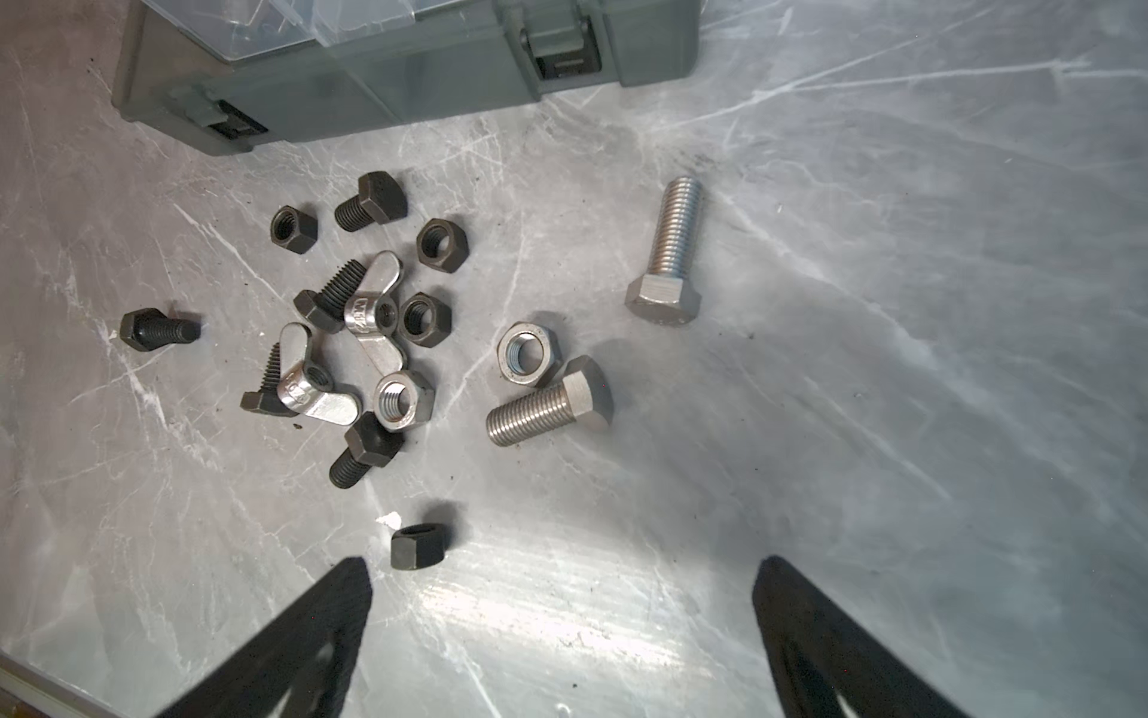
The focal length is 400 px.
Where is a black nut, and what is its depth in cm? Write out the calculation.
Pixel: (417, 545)
Opposite edges: (390, 546), (448, 546)
Size in pixels = 448 - 390 = 58 px
True size ≈ 2.2 cm
Distance from the camera = focal length × true size / size in pixels = 400 × 2.2 / 58 = 15.2 cm
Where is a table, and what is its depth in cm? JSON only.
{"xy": [932, 374], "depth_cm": 13.2}
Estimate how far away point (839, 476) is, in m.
0.136
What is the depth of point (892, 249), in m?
0.140
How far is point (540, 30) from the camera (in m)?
0.145
